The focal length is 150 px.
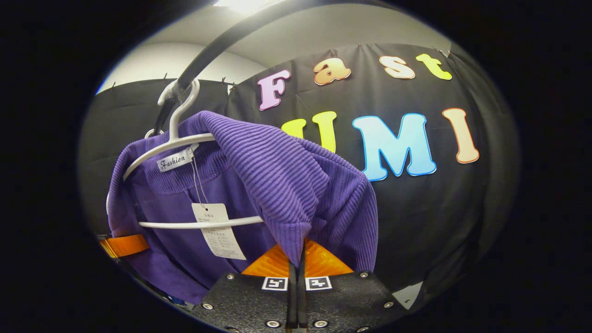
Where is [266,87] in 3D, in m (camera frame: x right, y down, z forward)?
(-0.231, -0.690, 0.914)

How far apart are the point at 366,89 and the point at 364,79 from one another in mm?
83

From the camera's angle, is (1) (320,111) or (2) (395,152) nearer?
(2) (395,152)

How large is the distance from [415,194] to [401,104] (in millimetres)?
459

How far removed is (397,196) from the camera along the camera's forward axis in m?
0.500

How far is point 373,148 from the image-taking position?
1.858 ft

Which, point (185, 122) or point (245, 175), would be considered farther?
point (185, 122)

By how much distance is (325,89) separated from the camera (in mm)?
705

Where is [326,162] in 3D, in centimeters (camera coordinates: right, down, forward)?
(2.6, -0.8, 13.1)

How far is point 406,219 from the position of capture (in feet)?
1.531

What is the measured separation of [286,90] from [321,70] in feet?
0.900

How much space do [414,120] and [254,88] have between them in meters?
1.116

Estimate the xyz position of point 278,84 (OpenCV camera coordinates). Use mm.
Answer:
(-131, -672, 862)

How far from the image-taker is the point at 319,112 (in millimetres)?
725

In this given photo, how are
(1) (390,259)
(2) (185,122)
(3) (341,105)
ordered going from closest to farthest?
1. (2) (185,122)
2. (1) (390,259)
3. (3) (341,105)

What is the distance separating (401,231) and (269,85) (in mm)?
1261

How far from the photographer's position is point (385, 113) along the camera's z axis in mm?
539

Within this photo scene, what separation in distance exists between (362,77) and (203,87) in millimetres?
1419

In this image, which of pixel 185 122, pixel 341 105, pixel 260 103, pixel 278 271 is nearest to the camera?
pixel 278 271

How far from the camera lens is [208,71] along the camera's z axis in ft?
4.860

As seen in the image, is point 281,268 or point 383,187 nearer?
point 281,268

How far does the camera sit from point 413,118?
1.517 ft

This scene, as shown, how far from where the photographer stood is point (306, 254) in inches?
3.94
